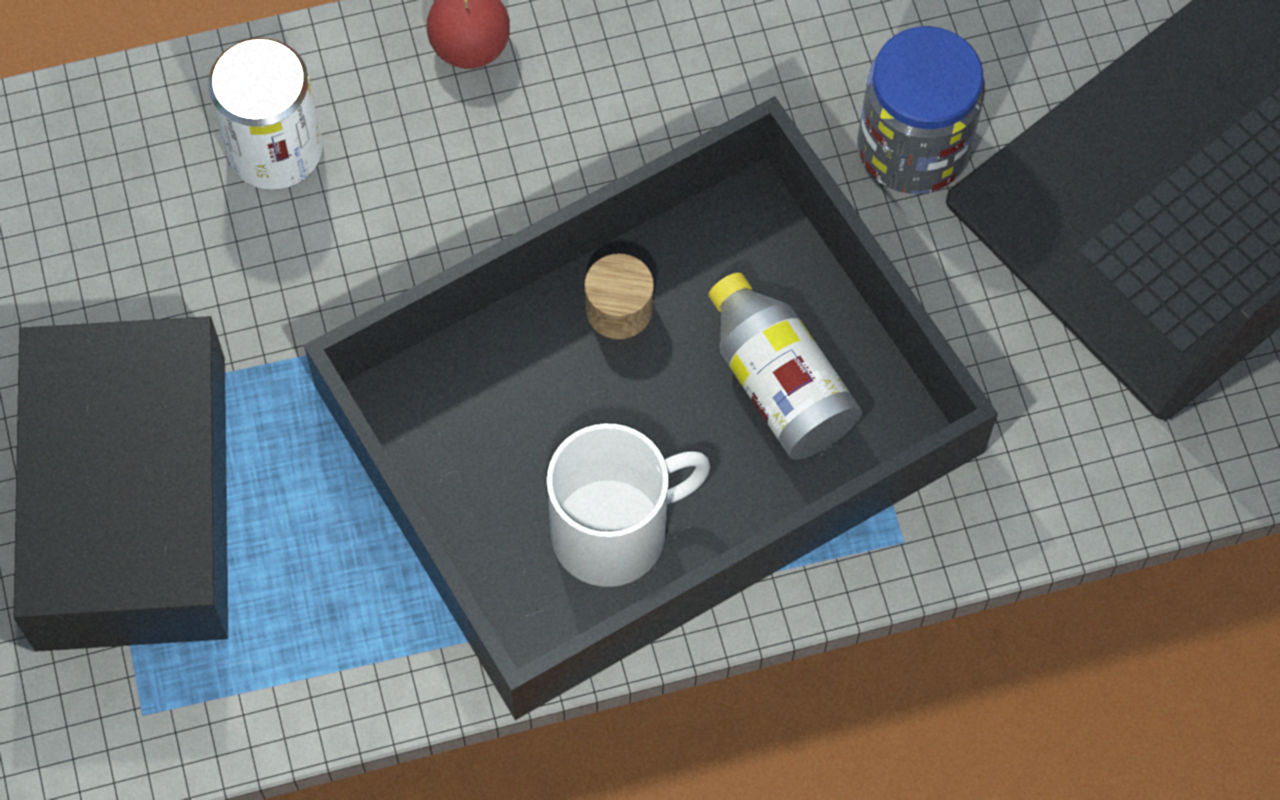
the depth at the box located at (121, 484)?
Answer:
1.91 meters
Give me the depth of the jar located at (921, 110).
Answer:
1.99 meters
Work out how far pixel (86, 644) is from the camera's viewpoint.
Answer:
1.94 meters
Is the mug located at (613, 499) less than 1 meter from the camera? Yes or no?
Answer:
No
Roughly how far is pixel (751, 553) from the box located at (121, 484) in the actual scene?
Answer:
0.44 meters
